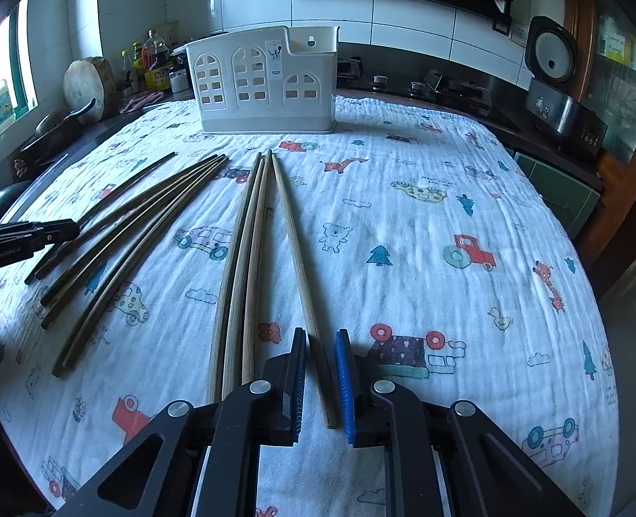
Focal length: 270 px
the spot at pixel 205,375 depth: 11 cm
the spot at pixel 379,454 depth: 9 cm
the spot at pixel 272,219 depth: 19 cm
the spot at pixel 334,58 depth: 24 cm
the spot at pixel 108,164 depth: 30 cm
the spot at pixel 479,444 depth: 5 cm
